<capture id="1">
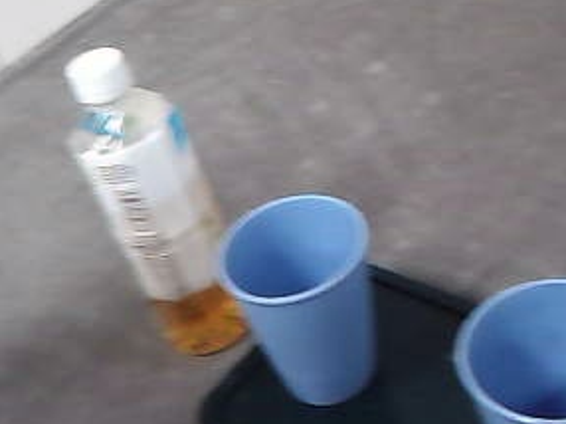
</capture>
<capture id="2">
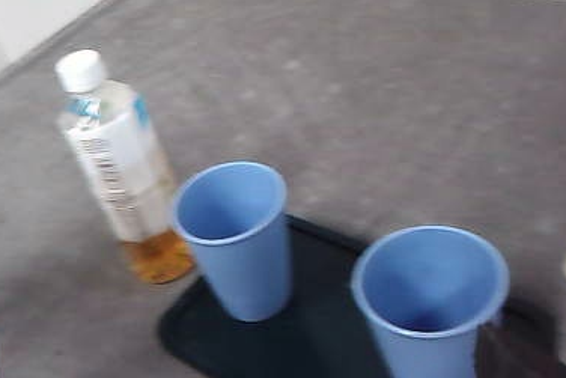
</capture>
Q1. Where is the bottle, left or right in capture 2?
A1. left

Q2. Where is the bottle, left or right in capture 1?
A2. left

